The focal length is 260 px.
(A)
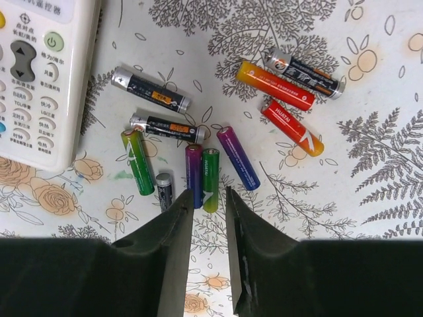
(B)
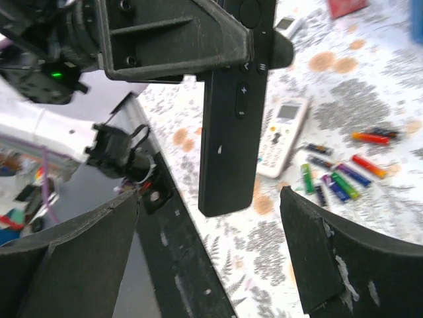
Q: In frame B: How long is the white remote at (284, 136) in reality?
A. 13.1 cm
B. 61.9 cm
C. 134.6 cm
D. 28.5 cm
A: A.
